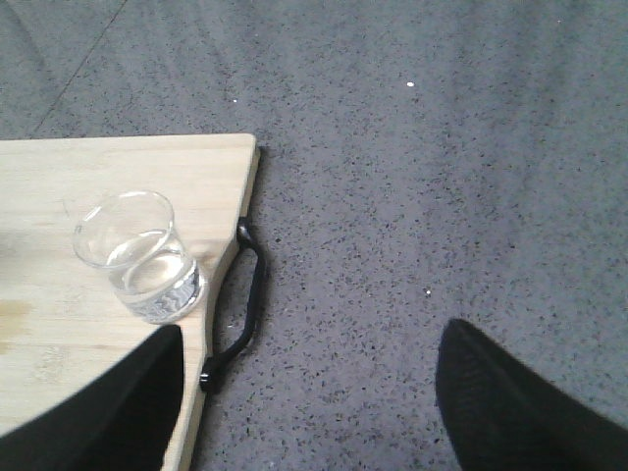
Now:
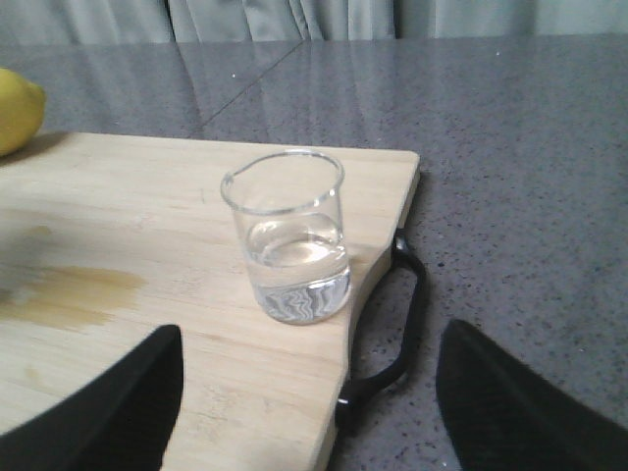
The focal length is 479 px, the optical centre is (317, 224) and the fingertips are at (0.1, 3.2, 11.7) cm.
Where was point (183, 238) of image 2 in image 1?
[56, 257]
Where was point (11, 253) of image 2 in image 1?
out of view
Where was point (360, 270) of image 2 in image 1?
[211, 265]
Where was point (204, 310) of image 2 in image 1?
[89, 324]
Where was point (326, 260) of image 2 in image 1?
[177, 277]
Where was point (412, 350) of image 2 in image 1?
[256, 319]
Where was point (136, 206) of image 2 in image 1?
[4, 228]
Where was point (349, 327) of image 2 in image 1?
[206, 316]
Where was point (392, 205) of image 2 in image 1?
[233, 196]
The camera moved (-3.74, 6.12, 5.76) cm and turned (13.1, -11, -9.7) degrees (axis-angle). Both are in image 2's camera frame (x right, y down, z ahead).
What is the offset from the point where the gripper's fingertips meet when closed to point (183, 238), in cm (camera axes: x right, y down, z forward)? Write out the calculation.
In image 1: (56, 257)
Lens distortion: small
Corrected for the turn = (56, 257) rotated by (-13.1, 11, 9.7) degrees = (148, 327)
Shift in y = 327 − 238 = 89 px
Pixels from centre = 327 − 224 = 103 px
Depth = (focal length × move down − pixels from centre × move ahead) / shift = (479 × 6.12 − 103 × 5.76) / 89 = (2931.48 − 593.28) / 89 = 2338.2 / 89 = 26.3 cm
Right of the camera = (x − centre x) × depth / focal length = (183 − 317) × 26.3 / 479 = -7.4 cm
Down from the camera = (y − centre y) × depth / focal length = (238 − 224) × 26.3 / 479 = 0.8 cm
From the fingertips = (right, down, depth) − fingertips = (-7.4, 0.8, 26.3) − (0.1, 3.2, 11.7) = (-7.5, -2.4, 14.6) cm
Would closing now pinch that exact spot? no
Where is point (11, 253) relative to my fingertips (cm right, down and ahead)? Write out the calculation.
In image 1: out of view, so can't triangulate
Depth by eye ≈ 26.6 cm
Right of the camera ≈ -16.8 cm
Down from the camera ≈ 1.6 cm
From the fingertips = (right, down, depth) − fingertips = (-16.8, 1.6, 26.6) − (0.1, 3.2, 11.7) = (-16.9, -1.6, 14.9) cm
Would closing now pinch that exact spot? no
